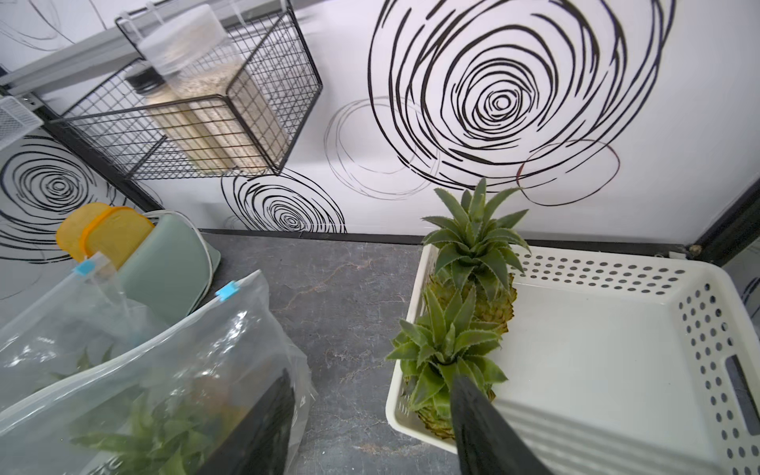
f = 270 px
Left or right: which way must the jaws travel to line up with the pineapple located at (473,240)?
That's right.
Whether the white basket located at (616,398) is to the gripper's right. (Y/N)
Y
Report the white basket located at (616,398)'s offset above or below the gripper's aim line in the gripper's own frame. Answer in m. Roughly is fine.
Move the gripper 0.22 m down.
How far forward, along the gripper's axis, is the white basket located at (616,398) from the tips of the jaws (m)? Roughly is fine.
Close to 0.14 m.
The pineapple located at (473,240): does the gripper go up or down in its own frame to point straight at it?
It's down in the gripper's frame.
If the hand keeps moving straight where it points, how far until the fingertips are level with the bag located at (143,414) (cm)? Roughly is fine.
Roughly 6 cm ahead of the tips.
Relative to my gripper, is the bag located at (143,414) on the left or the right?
left
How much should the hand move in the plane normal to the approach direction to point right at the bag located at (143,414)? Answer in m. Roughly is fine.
You'd move 0.18 m left and 0.12 m down.
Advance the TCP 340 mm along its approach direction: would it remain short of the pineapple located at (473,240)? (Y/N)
N
